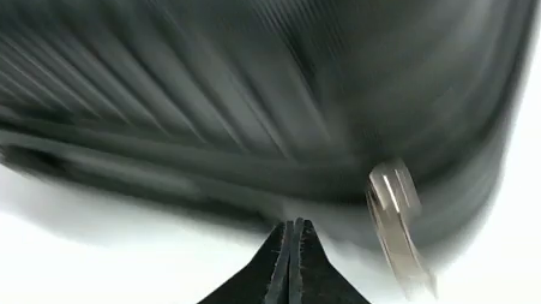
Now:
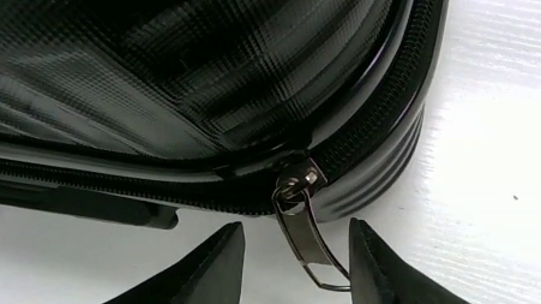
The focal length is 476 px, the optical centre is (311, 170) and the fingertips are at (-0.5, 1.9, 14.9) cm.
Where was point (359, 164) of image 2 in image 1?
[440, 177]
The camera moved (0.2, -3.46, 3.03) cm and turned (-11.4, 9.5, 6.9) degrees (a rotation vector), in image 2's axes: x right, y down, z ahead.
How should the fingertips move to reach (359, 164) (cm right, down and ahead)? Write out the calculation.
Same point in image 1: (440, 177)
Lens distortion: small
Without the rotation = (440, 177) rotated by (11.4, -9.5, -6.9) degrees = (354, 72)
Disparity in y = 72 − 164 = -92 px
Pixels from centre = 72 − 170 = -98 px
Depth = (focal length × move down − pixels from centre × move ahead) ÷ disparity = (476 × (-3.46) − (-98) × 3.03) ÷ (-92) = (-1646.96 − (-296.94)) ÷ (-92) = -1350.02 ÷ (-92) = 14.7 cm
Right of the camera = (x − centre x) × depth ÷ focal length = (359 − 311) × 14.7 ÷ 476 = 1.5 cm
Down from the camera = (y − centre y) × depth ÷ focal length = (164 − 170) × 14.7 ÷ 476 = -0.2 cm
From the fingertips = (right, down, depth) − fingertips = (1.5, -0.2, 14.7) − (-0.5, 1.9, 14.9) = (2.0, -2.1, -0.2) cm
Would the fingertips close on that exact spot? maybe
